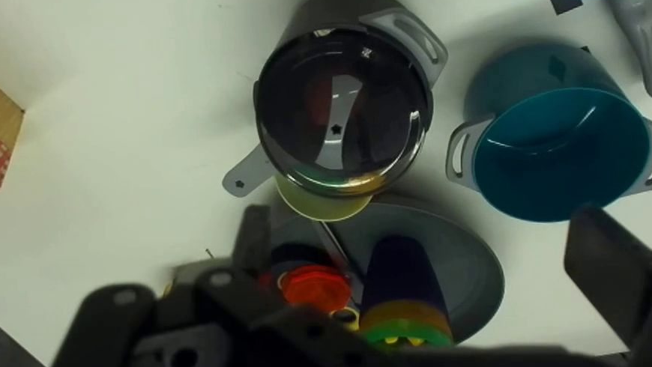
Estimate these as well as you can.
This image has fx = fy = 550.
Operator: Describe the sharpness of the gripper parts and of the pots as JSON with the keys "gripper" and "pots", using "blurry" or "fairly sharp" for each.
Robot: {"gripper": "blurry", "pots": "fairly sharp"}
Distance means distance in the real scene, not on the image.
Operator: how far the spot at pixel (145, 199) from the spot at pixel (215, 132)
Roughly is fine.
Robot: Straight line: 119 millimeters.
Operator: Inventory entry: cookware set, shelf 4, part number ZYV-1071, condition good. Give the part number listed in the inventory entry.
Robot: The part number listed is ZYV-1071.
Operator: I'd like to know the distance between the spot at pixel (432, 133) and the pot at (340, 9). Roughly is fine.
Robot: 169 millimeters or so.
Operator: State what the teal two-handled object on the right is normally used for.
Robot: A pot like that is normally used for cooking food, or for pretend cooking if it is a toy.
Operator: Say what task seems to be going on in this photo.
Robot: A gripper seems to be handling or sorting kitchenware on a white surface.
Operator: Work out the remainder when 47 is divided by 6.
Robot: The remainder is 5.
